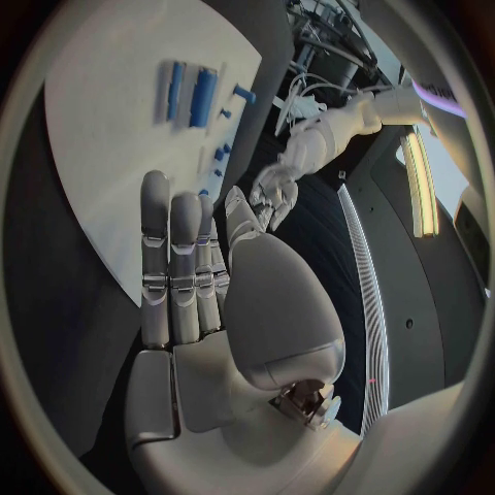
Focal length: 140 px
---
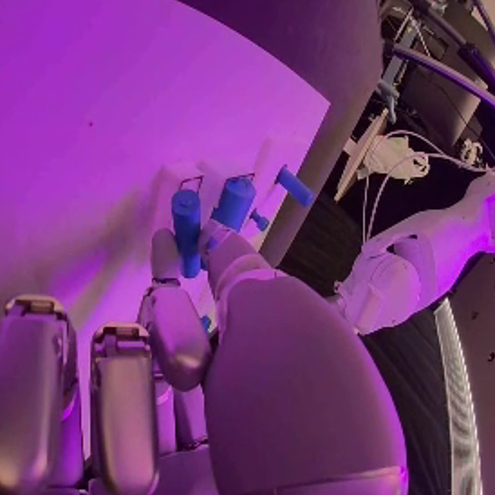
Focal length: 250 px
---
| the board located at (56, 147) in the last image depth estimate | 6.7 cm. |
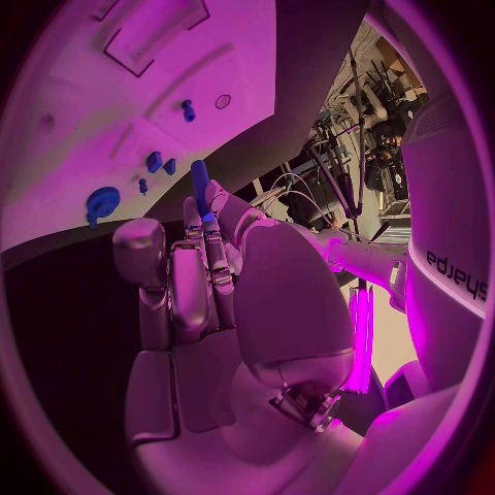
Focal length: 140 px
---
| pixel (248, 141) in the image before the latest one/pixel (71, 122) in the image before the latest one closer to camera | Pixel (71, 122) in the image before the latest one. |
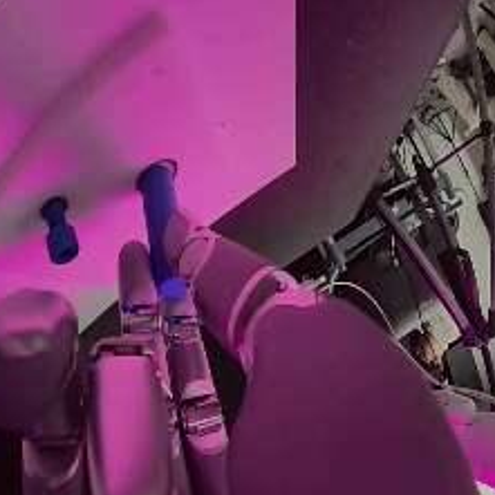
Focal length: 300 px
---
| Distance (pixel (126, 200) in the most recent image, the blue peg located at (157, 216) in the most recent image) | 3.2 cm. |
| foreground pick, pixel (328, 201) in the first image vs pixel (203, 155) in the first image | Pixel (203, 155) in the first image. |
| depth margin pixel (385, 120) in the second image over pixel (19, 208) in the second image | 131.1 cm. |
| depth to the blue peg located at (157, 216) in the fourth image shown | 12.9 cm. |
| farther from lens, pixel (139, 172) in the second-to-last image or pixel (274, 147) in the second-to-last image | Pixel (274, 147) in the second-to-last image. |
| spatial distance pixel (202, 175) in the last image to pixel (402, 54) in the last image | 15.5 cm. |
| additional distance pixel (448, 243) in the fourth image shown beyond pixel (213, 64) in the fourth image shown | 47.6 cm. |
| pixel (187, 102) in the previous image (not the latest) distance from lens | 11.8 cm. |
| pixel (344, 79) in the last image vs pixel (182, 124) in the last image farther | Pixel (344, 79) in the last image. |
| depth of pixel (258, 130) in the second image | 19.4 cm. |
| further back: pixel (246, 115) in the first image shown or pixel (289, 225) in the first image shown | Pixel (289, 225) in the first image shown. |
